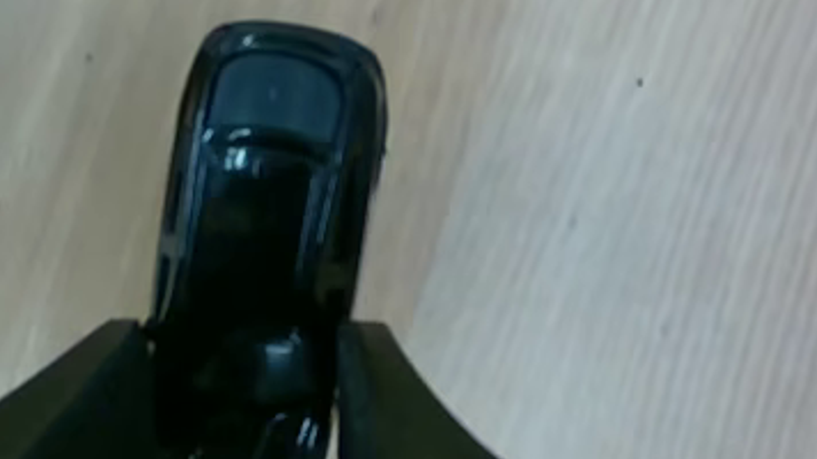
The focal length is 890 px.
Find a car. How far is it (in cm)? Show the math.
Position in the image: (267, 246)
Edges: (159, 243), (355, 281)
Span in the image = √((355 - 159)² + (281 - 243)²) = 200 px
Real span ≈ 2.7 cm
Depth = focal length × real span / span in the image = 890 × 2.7 / 200 = 12.0 cm
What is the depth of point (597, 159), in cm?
17.2
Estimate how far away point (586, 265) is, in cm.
17.2
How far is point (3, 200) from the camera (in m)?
0.163
